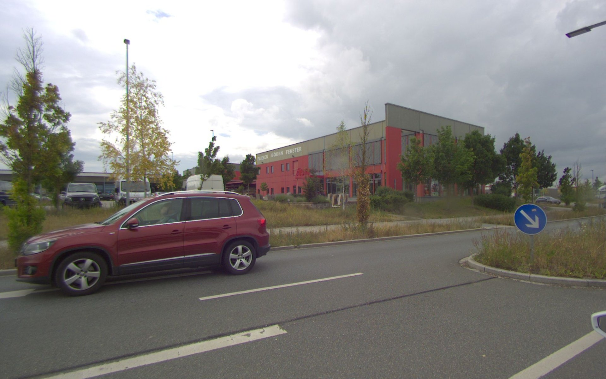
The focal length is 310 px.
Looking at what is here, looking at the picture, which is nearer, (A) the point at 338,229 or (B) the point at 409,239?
(B) the point at 409,239

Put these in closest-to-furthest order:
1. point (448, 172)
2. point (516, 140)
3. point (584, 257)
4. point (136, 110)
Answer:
point (584, 257)
point (136, 110)
point (448, 172)
point (516, 140)

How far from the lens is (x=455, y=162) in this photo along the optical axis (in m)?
27.9

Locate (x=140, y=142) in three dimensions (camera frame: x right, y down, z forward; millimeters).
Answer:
(-7421, -2136, 14019)

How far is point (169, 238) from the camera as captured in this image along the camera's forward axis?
559 centimetres

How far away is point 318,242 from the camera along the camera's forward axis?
1051cm

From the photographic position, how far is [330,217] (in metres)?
18.9

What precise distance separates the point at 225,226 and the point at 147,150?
9.91 m

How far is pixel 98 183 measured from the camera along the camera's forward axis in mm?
76763

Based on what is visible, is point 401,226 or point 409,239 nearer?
point 409,239

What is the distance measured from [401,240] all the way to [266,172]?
63.2 meters

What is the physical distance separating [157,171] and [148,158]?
1172 millimetres

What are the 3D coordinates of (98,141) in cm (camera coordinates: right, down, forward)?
(-951, -223, 1429)

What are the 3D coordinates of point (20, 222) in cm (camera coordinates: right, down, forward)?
(-698, 72, 760)

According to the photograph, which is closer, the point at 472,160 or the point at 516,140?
the point at 472,160

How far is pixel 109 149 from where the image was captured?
14199 mm

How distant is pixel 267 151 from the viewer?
72.4m

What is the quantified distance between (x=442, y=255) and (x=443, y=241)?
3.22 metres

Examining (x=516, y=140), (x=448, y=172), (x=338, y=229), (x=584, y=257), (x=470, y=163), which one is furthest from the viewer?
(x=516, y=140)

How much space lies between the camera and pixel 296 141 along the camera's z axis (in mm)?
62489

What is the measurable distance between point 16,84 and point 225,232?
254 inches

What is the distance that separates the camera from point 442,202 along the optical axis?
34.2m

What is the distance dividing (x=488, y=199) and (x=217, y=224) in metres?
37.2
